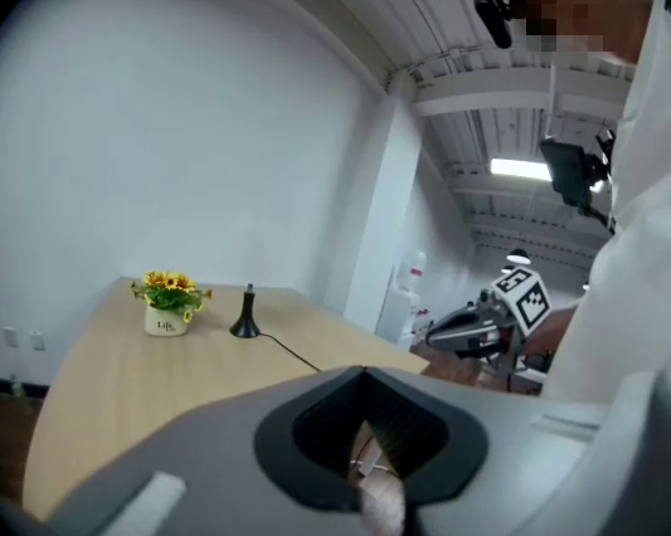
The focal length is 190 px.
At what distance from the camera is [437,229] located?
2631mm

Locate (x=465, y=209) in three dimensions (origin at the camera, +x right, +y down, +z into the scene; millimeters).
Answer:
(2727, -1278, 3416)

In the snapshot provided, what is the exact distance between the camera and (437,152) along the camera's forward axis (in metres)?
2.229

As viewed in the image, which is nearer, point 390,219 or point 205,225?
point 205,225

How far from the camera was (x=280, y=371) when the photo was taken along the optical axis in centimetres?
42.8

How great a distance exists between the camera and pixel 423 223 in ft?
7.566

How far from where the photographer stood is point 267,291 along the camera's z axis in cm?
110.5

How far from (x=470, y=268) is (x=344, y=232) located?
4010mm

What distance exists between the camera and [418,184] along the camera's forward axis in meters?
2.082

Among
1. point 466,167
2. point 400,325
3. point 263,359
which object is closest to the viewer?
point 263,359

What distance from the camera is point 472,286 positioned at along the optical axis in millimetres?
3789

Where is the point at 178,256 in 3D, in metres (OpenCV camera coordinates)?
(-0.762, -0.062, 0.789)

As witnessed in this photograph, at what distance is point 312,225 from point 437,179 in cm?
222.0

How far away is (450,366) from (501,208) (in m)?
3.208

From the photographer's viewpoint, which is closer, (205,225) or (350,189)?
(205,225)

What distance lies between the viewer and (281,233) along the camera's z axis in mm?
1133

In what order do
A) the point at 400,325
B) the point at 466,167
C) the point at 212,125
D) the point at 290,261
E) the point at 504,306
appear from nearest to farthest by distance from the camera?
the point at 504,306, the point at 212,125, the point at 290,261, the point at 400,325, the point at 466,167

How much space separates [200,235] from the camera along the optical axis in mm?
846

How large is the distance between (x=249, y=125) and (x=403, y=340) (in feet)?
7.071

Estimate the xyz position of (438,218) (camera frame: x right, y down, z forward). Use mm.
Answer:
(1565, -777, 2609)

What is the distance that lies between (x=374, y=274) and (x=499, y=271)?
3940 millimetres

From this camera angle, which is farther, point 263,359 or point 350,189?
point 350,189

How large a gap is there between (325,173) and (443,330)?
1261 millimetres
